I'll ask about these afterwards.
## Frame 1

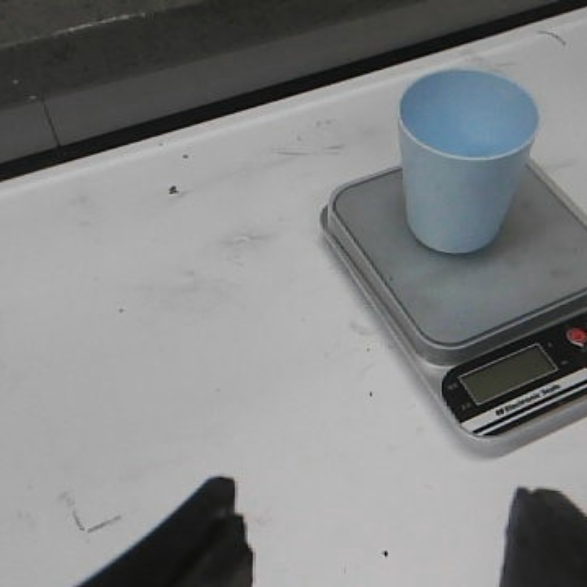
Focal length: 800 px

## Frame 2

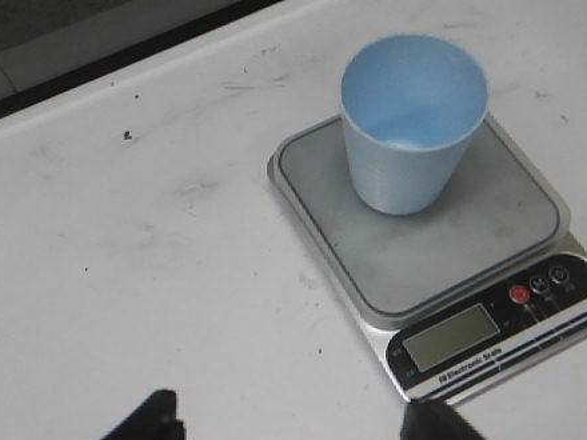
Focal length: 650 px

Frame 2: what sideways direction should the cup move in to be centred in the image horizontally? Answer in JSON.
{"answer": "left"}

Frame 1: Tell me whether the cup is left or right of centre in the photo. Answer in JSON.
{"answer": "right"}

